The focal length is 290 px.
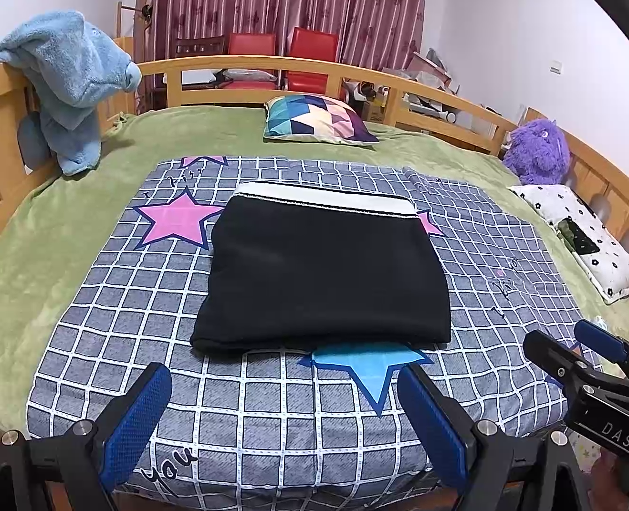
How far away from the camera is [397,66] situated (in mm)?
2203

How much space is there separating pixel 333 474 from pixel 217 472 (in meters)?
0.11

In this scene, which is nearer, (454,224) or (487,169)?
(454,224)

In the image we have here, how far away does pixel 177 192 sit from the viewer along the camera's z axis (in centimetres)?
53.9

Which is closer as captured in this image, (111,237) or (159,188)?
(111,237)

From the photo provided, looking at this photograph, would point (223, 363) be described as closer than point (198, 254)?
Yes

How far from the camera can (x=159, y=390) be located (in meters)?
0.09

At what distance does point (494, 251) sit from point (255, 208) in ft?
1.72

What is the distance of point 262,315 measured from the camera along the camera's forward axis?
11.96 inches

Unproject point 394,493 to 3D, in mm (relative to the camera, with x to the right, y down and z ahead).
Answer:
(106, 278, 257)

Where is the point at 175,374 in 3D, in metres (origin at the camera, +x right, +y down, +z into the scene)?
(-0.145, 0.124, 0.267)

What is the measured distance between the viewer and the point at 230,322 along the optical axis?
292 mm

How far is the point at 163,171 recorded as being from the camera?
59.2 cm

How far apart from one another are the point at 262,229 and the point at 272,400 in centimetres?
22.9

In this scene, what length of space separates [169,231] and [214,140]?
0.48 m

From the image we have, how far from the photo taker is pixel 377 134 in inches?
42.60

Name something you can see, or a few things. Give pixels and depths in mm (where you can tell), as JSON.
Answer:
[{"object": "green bedspread", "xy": [27, 249]}, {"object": "patterned cushion", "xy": [318, 120], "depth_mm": 875}, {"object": "purple plush toy", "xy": [538, 149]}, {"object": "blue plush towel", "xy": [70, 82], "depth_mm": 411}, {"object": "grey checked blanket", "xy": [289, 421], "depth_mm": 254}, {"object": "black pants", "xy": [323, 273], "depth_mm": 365}]

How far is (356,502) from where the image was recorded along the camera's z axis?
0.25 metres
